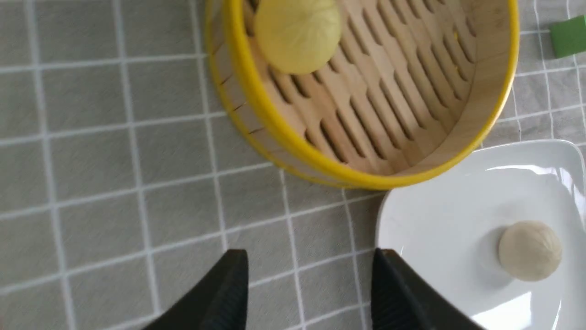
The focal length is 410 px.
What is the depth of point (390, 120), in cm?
28.8
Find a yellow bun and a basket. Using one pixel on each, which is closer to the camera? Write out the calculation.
Yellow bun: at (298, 24), depth ≈ 24.0 cm
Basket: at (367, 124), depth ≈ 28.1 cm
Depths: 24.0 < 28.1
Answer: yellow bun
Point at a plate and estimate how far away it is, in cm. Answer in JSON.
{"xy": [446, 216], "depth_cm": 33.6}
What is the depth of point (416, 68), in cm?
29.8
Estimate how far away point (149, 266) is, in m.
0.25
